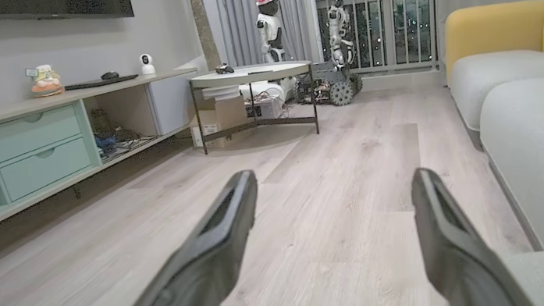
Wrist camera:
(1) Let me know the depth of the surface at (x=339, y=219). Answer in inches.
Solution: Estimated at 54.7 inches.
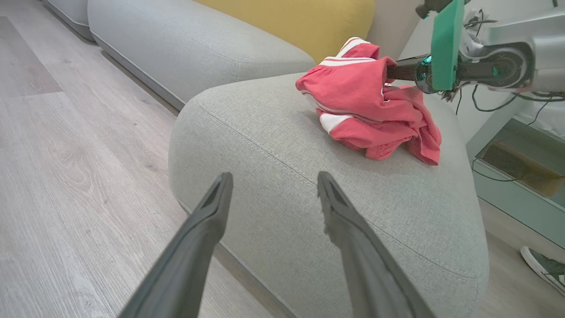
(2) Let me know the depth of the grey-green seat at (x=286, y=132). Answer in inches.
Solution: Estimated at 13.3 inches.
